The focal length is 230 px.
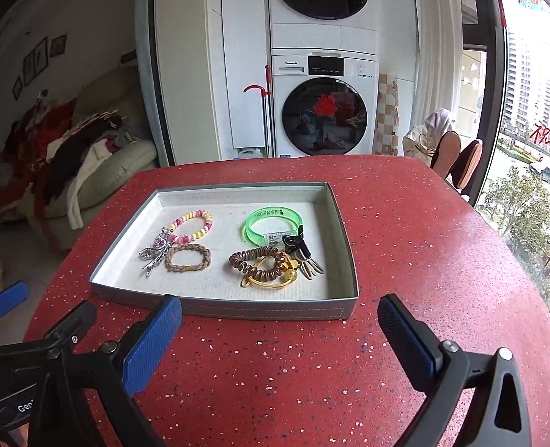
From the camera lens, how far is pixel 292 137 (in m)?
1.31

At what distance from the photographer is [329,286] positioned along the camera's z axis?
236mm

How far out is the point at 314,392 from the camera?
0.15m

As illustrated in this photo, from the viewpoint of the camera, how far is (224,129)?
46.22 inches

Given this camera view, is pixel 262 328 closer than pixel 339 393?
No

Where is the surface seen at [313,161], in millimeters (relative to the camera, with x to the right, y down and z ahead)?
(86, -141, 513)

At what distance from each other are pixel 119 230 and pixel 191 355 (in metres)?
0.28

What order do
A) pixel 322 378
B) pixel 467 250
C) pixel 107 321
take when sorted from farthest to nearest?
pixel 467 250
pixel 107 321
pixel 322 378

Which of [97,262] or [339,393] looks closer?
[339,393]

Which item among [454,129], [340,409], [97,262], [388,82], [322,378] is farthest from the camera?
[388,82]

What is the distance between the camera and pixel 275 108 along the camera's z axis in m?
1.21

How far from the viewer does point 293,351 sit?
0.601ft

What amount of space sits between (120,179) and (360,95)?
1297 mm

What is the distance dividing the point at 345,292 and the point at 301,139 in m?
1.23

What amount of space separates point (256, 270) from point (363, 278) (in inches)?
4.69

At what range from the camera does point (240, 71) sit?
1111mm

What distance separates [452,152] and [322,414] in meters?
1.01

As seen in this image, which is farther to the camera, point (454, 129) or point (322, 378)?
point (454, 129)

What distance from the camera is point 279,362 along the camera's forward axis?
17.5cm

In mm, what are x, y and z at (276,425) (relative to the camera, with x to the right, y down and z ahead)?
(0, 154, 129)

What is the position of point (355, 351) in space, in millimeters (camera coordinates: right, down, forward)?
(72, 114, 177)

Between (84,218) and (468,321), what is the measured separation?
136.0 cm

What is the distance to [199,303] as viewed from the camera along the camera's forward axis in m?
0.19
